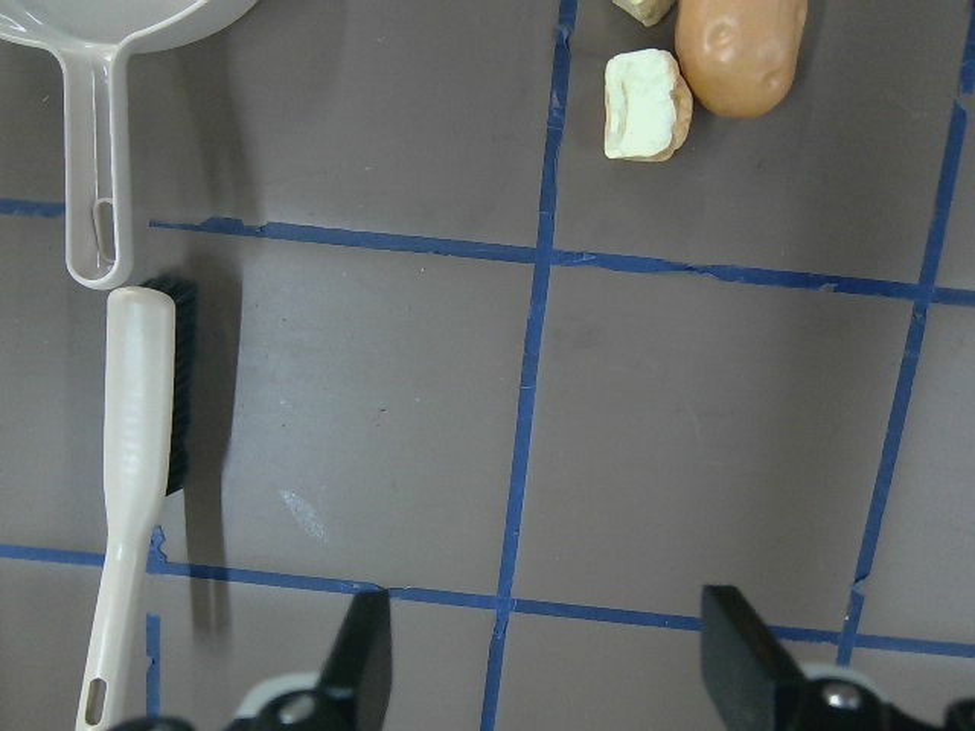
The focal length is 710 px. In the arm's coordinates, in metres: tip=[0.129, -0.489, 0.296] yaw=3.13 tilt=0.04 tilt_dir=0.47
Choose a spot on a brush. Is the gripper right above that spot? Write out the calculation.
Brush: pixel (150, 319)
Spot straight below the gripper: (527, 394)
Offset right in the picture: about -0.214 m
Offset up in the picture: about 0.057 m
Picture right, in the arm's axes = (cos(yaw), sin(yaw)) = (cos(3.13), sin(3.13)) = (-1.000, 0.012)
Picture up, in the arm's axes = (-sin(yaw), cos(yaw)) = (-0.012, -1.000)
Move = offset right * picture right + offset up * picture up = -0.214 * (-1.000, 0.012) + 0.057 * (-0.012, -1.000) = (0.213, -0.060) m
New position = tip + move = (0.129, -0.489) + (0.213, -0.060) = (0.342, -0.549) m
Length of the move = sqrt(0.213^2 + (-0.060)^2) = 0.221 m
Lined up (within 0.02 m)? 0.221 >= 0.02, so no
